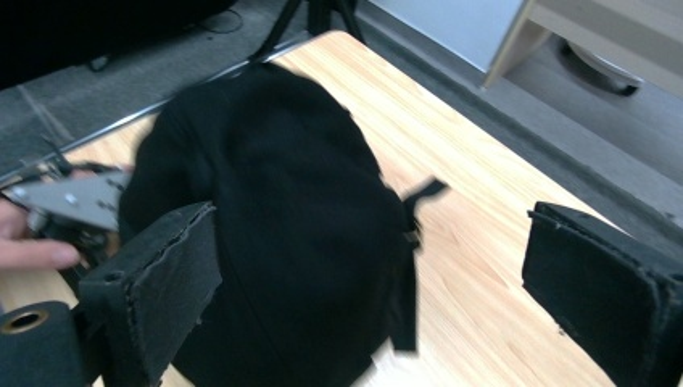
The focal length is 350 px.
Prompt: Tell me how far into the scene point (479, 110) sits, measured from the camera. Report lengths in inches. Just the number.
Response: 56.6

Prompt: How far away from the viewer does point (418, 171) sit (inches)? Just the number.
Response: 19.0

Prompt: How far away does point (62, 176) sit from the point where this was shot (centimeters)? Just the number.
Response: 28.9

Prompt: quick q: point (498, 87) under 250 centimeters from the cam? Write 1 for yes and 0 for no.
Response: 1

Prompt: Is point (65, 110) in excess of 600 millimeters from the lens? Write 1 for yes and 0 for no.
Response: 1

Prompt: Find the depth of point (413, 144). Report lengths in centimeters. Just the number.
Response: 50.8

